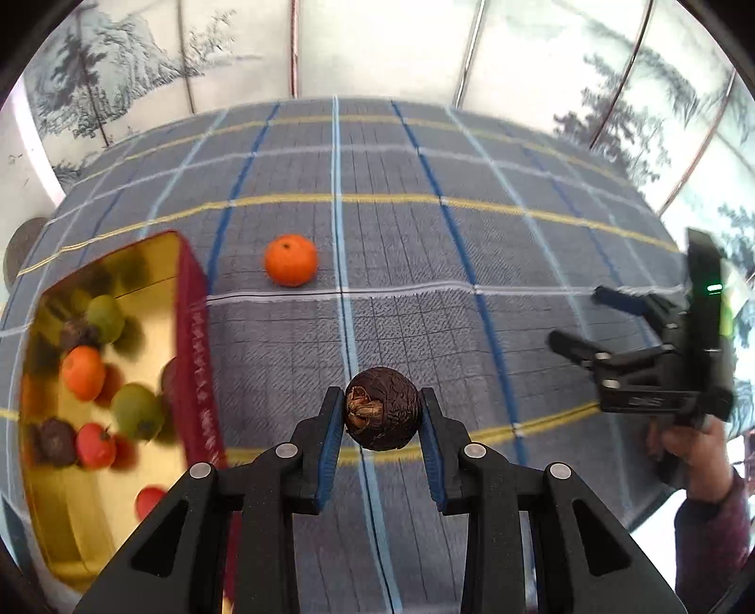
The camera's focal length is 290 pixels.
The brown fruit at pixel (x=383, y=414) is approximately 28 millimetres in width.
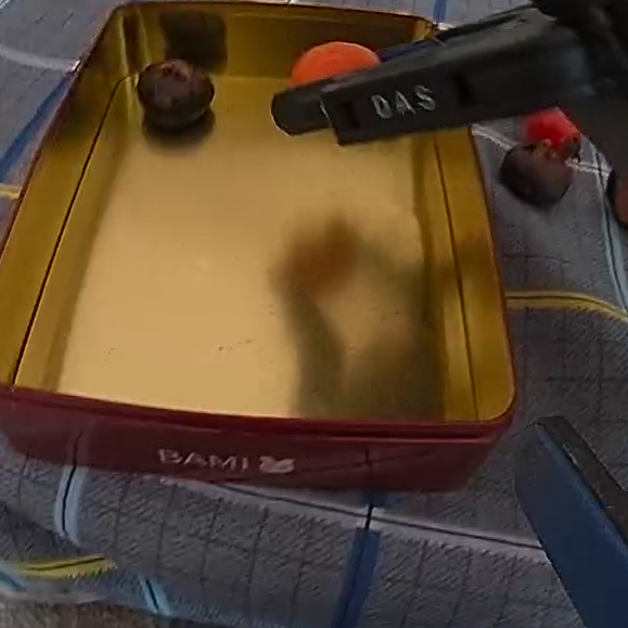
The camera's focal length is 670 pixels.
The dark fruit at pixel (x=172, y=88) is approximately 38 millimetres in width.
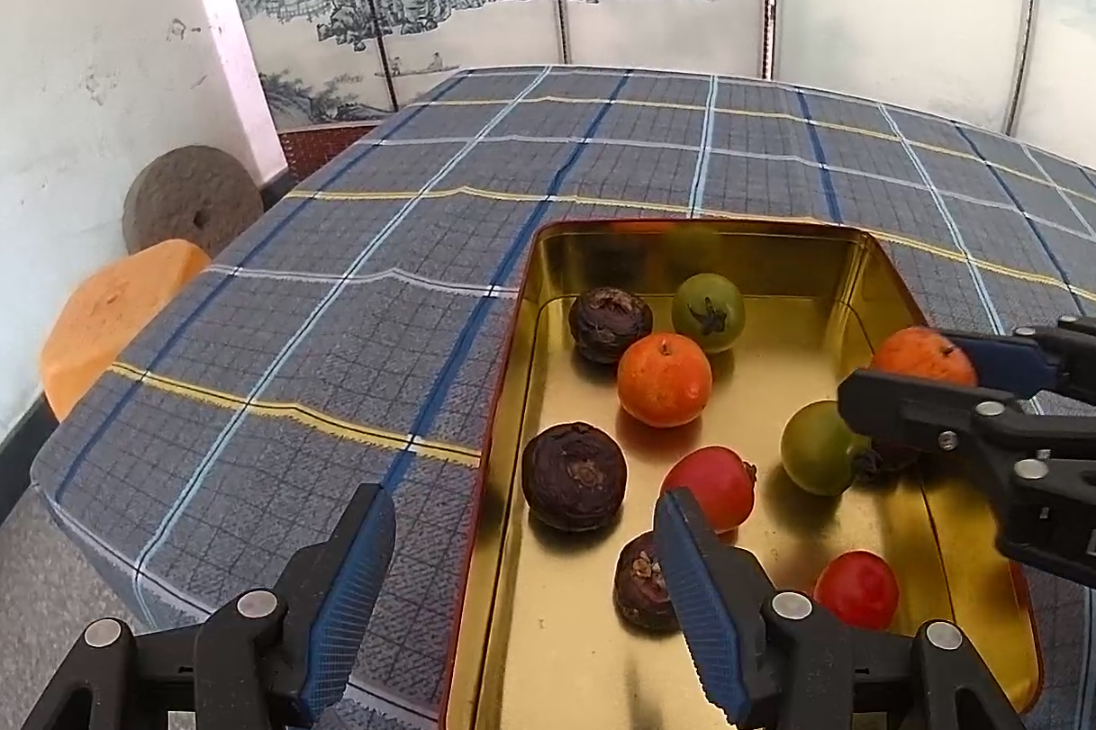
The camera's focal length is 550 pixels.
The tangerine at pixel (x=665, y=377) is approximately 39 millimetres in width.
